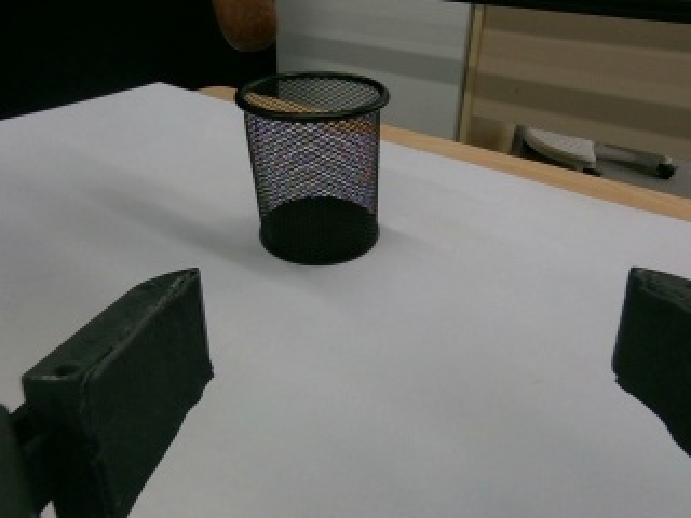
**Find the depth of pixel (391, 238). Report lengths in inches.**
Looking through the camera, pixel (391, 238) is about 12.9 inches away.

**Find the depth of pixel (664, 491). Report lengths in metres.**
Pixel (664, 491) sits 0.175 metres from the camera.

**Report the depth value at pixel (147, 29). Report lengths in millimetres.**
The camera is separated from pixel (147, 29) by 1194 millimetres.

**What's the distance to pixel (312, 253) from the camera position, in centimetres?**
The estimated depth of pixel (312, 253) from the camera is 29.9 centimetres.

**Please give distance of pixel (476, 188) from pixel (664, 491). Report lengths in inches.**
The real-world distance between pixel (476, 188) and pixel (664, 491) is approximately 10.4 inches.

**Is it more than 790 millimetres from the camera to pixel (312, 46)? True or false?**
true

